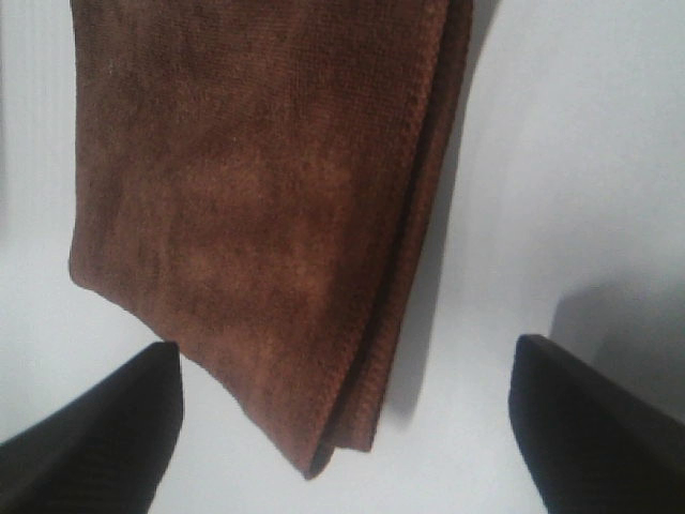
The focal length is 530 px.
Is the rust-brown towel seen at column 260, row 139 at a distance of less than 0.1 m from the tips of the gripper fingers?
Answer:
Yep.
